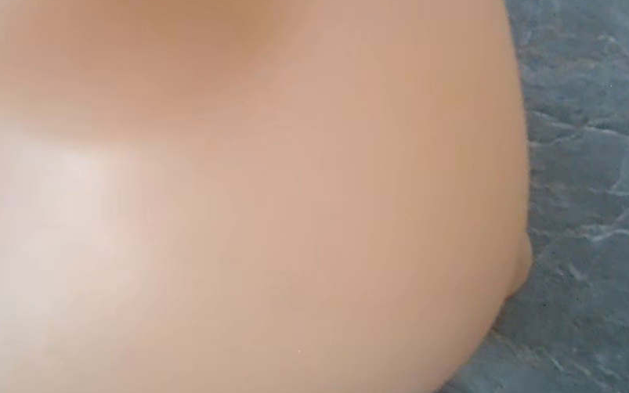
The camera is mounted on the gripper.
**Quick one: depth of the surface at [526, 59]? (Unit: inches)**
5.0

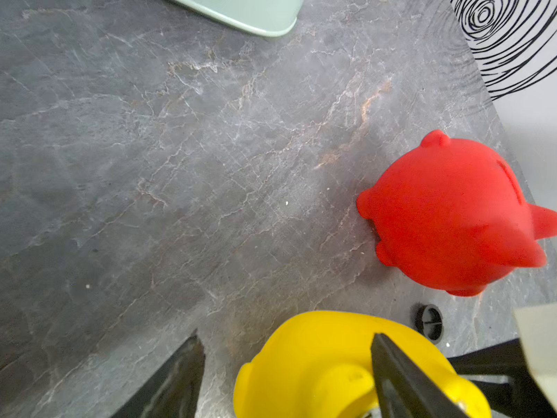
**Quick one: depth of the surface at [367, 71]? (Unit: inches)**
10.9

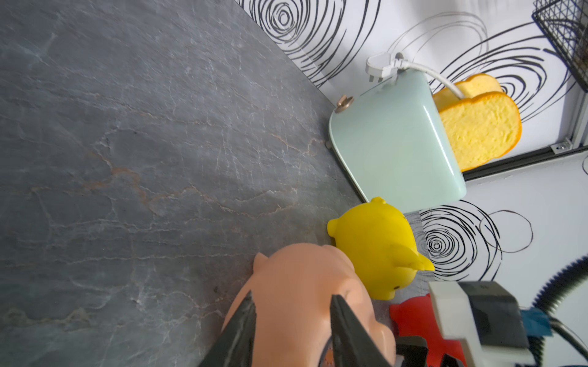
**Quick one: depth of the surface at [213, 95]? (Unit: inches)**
8.8

